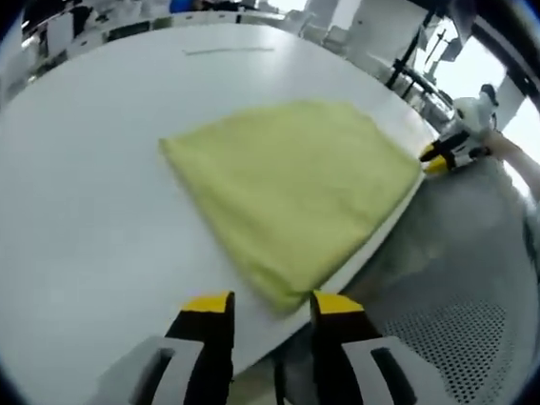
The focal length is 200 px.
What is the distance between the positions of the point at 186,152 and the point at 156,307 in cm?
14.8

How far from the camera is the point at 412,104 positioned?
1.520 metres

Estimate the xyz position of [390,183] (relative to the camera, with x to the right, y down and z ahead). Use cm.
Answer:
(17.4, -2.9, 25.6)

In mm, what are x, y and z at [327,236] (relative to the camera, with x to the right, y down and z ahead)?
(53, 32, 182)

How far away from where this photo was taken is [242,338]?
0.119 m

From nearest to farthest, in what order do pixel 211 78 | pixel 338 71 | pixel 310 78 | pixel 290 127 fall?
pixel 290 127, pixel 211 78, pixel 310 78, pixel 338 71

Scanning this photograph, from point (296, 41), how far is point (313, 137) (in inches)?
32.80

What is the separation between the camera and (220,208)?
168 mm

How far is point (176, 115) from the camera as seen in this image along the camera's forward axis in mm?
232

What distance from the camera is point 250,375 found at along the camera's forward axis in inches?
4.08

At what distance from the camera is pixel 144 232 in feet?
0.470

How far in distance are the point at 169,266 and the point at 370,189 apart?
23.8 cm

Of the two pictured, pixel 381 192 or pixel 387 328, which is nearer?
pixel 387 328

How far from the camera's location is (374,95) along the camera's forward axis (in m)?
0.497

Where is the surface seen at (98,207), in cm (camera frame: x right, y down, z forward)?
(-16.3, 0.3, 14.1)

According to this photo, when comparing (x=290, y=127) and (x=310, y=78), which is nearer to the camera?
(x=290, y=127)

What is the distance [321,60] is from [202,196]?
0.696 metres

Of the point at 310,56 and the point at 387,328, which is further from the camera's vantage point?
the point at 310,56

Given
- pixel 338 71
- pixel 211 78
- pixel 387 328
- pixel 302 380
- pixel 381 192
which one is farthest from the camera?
pixel 338 71

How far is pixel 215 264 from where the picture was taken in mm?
146

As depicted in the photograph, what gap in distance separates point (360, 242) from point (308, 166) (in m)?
0.103

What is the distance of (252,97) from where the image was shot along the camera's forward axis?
0.293 m

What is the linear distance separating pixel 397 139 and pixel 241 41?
0.577 meters
